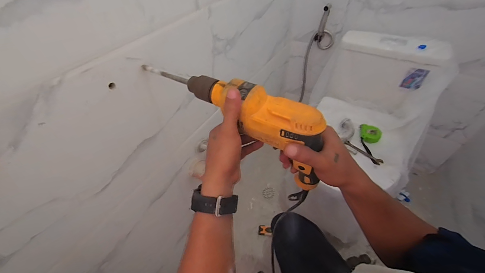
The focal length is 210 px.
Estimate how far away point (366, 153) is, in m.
0.725
